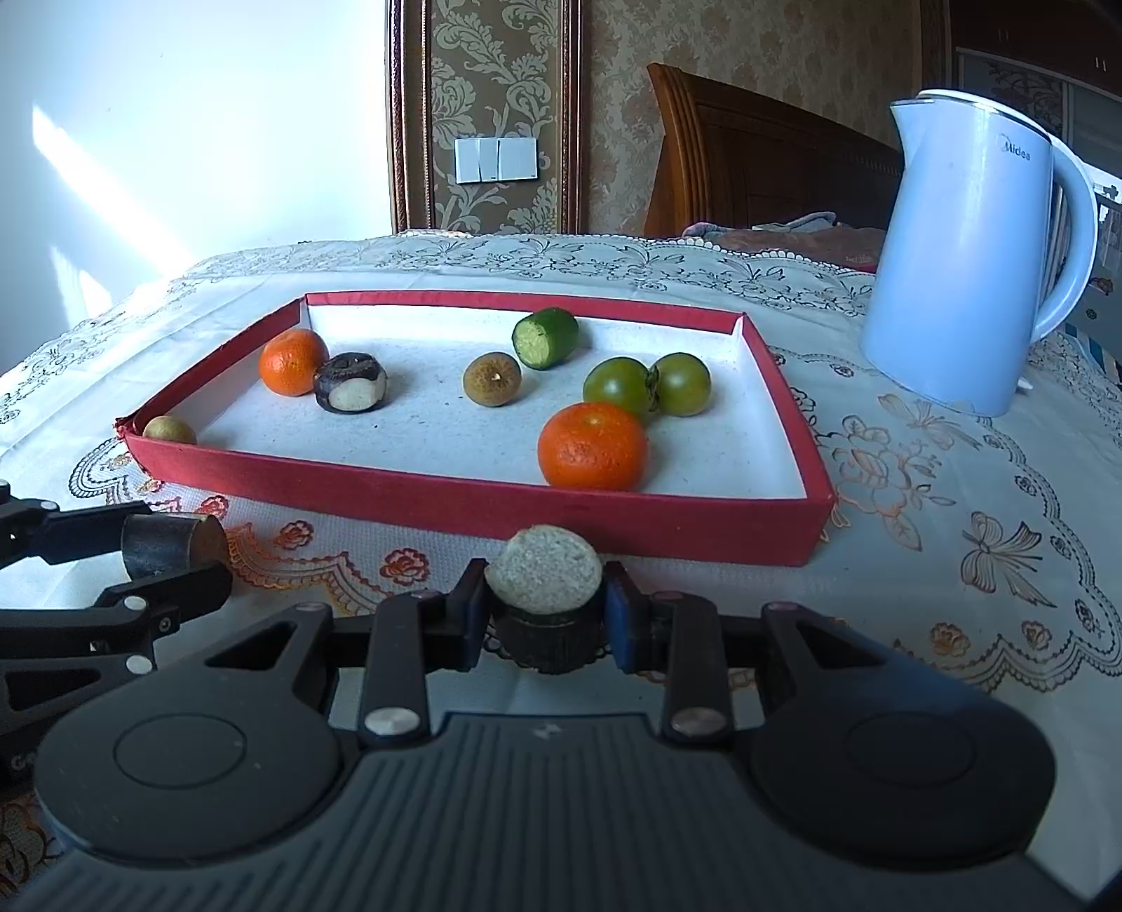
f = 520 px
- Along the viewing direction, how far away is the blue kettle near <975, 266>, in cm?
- Somewhere near 25.4 cm.
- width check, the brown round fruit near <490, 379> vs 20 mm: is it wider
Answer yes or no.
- Yes.
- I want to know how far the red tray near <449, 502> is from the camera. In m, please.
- That's 0.181 m.
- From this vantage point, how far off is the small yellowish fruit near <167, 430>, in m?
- 0.210 m.
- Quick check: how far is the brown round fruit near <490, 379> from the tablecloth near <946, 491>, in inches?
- Approximately 9.8 in.
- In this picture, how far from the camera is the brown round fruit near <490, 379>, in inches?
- Somewhere near 10.2 in.
